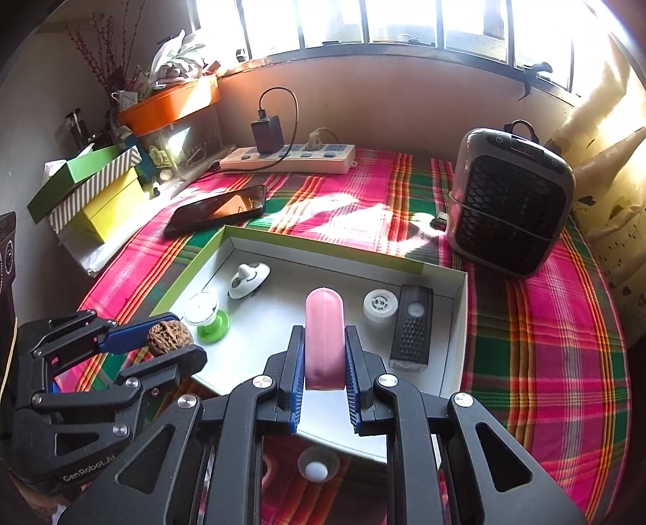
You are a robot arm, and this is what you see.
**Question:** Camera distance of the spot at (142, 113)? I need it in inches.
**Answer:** Looks like 14.1 in.

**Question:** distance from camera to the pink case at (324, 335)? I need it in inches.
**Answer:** It's roughly 4.2 in from the lens.

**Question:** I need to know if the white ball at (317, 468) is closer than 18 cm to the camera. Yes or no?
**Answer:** Yes.

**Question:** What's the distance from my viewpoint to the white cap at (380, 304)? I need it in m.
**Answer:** Around 0.185 m.

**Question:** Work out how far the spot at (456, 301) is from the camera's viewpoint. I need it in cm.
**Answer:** The camera is 18.4 cm from the spot at (456, 301).

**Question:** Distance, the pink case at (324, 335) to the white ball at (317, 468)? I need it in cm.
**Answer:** It's about 8.0 cm.

